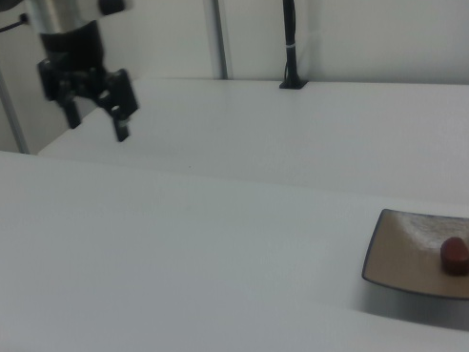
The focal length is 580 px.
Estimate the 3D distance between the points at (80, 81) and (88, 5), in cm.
10.7
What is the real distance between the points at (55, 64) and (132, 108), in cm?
11.1
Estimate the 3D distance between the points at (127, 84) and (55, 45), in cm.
10.1
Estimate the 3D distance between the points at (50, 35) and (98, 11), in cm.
7.3
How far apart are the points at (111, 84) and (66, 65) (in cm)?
6.0
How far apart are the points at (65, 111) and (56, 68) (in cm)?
10.4
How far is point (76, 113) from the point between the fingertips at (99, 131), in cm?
4.7
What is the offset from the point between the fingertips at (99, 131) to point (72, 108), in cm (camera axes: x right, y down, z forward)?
-3.9, -3.4, 0.5
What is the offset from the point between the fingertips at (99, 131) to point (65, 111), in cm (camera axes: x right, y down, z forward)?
-4.9, -2.8, -0.4
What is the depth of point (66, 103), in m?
0.824
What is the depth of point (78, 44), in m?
0.708
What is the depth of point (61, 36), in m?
0.710
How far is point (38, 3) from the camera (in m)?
0.666
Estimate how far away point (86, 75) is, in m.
0.750
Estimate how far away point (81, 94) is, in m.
0.782
